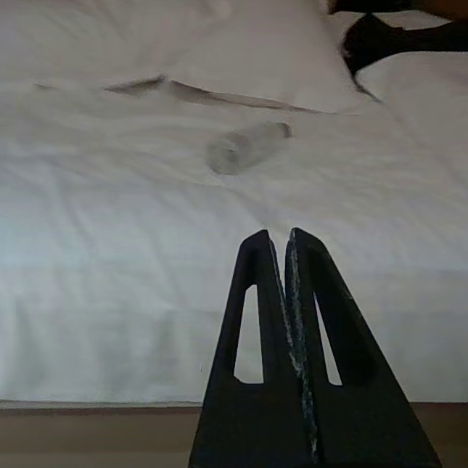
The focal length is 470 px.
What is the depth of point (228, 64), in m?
1.014
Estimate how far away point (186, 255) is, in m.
0.577
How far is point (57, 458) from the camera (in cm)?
88.0
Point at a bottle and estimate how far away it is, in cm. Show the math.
Pixel: (243, 147)
Edges: (241, 130), (257, 162)
Apparent size = √((257 − 241)² + (162 − 130)²) = 36 px
Physical size ≈ 5.7 cm
Depth = focal length × physical size ÷ apparent size = 470 × 5.7 ÷ 36 = 74.4 cm
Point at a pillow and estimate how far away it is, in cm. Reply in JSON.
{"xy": [14, 46], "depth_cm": 105.6}
